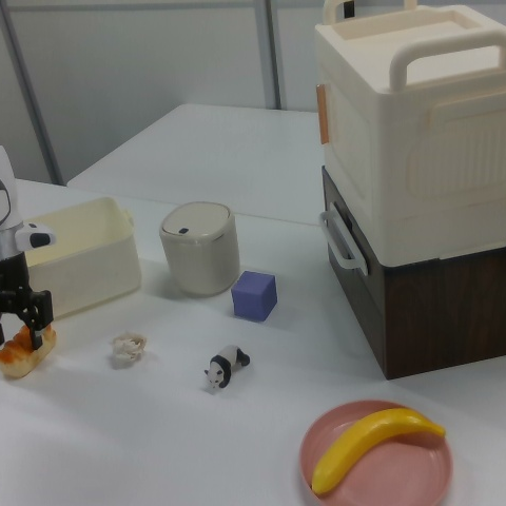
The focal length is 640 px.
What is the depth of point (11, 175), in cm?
99.9
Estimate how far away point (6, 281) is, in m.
1.03
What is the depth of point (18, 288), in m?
1.05
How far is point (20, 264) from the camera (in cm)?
104.2
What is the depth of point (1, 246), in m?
1.00
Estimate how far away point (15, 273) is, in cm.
103.4
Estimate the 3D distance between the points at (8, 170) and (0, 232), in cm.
9.8
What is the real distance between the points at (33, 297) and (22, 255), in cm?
7.2
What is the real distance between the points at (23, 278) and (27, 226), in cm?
8.7
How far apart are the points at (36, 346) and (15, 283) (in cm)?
12.3
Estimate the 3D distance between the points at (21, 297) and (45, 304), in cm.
4.0
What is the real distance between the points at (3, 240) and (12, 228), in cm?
2.4
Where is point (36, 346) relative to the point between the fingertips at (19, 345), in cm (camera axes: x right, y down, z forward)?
3.6, -0.1, -2.0
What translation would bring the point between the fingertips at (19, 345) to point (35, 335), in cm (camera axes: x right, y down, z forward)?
3.6, -2.0, -2.4
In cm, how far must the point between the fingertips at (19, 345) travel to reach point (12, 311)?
7.3
